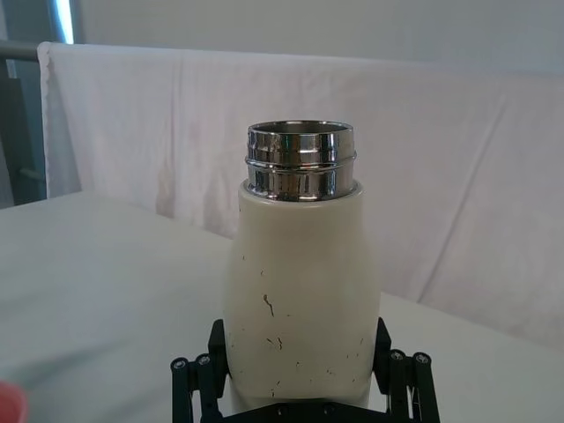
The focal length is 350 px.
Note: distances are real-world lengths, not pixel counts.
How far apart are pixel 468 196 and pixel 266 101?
34.0cm

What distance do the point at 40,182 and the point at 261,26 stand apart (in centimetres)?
82.9

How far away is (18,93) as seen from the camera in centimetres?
101.1

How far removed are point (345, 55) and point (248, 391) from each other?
74.4cm

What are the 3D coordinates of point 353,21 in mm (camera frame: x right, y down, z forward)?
(142, -404, 711)

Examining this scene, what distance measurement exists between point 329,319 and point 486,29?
0.68 metres

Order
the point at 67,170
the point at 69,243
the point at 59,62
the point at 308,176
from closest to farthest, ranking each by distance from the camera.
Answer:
the point at 308,176, the point at 69,243, the point at 59,62, the point at 67,170

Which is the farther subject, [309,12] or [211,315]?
[309,12]

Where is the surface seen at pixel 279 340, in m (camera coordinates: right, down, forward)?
(-0.002, 0.048, 0.135)

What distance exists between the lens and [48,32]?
110.0 cm

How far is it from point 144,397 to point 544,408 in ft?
1.21

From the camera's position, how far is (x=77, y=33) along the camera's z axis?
112.3cm

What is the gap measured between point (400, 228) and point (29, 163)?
1138 mm

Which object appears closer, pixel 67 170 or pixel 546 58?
pixel 546 58

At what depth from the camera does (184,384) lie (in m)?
0.14

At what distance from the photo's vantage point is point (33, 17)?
1.05m

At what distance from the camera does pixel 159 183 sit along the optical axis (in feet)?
2.45

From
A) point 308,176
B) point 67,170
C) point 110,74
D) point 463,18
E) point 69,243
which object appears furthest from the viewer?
point 67,170

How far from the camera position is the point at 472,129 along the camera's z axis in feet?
1.43

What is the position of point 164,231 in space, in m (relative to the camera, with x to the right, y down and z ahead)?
(-0.217, 0.026, 0.622)

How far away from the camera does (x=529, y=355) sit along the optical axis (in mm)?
397

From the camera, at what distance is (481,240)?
0.46 meters

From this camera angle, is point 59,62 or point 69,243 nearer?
point 69,243
